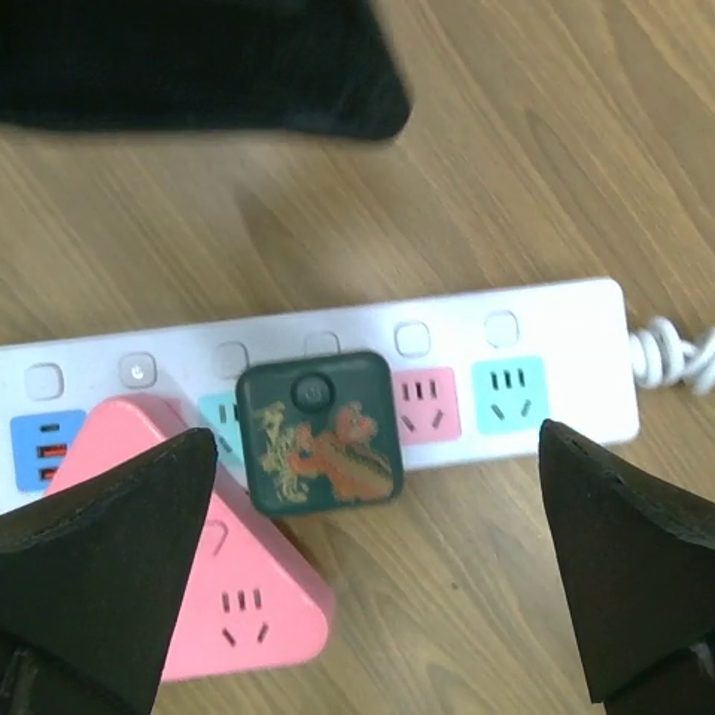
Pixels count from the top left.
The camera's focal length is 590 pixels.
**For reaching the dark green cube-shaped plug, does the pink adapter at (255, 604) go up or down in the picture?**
up

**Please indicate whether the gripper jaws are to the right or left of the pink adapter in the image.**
right

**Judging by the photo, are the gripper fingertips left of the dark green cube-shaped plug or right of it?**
right

